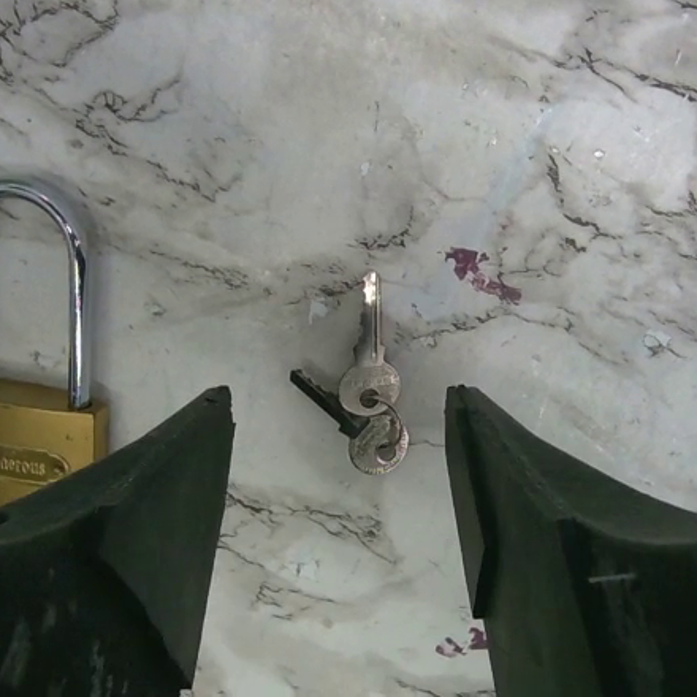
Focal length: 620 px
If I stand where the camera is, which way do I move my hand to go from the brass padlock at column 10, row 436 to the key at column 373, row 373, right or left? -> Right.
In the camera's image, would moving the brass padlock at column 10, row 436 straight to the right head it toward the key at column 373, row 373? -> Yes.
